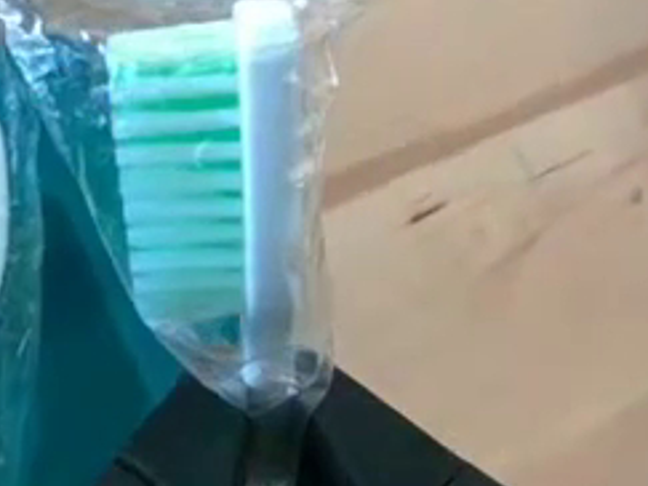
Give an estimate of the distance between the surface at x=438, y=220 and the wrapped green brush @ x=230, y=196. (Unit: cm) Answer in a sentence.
The 3D distance between the surface at x=438, y=220 and the wrapped green brush @ x=230, y=196 comes to 16.6 cm.
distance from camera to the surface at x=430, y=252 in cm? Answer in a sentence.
The z-distance from the camera to the surface at x=430, y=252 is 24.9 cm.
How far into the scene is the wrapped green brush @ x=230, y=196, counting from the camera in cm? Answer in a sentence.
Relative to the camera, the wrapped green brush @ x=230, y=196 sits at a depth of 9.0 cm.
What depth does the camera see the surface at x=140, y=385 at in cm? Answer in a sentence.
The surface at x=140, y=385 lies at roughly 20.5 cm from the camera.
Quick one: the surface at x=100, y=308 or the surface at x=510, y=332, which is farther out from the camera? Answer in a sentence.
Of the pair the surface at x=510, y=332 and the surface at x=100, y=308, the one farther out is the surface at x=510, y=332.
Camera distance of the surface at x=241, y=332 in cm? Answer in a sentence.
The surface at x=241, y=332 lies at roughly 9.2 cm from the camera.
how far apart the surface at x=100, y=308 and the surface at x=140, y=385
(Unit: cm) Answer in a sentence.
Measured point to point, the surface at x=100, y=308 and the surface at x=140, y=385 are 2.1 cm apart.
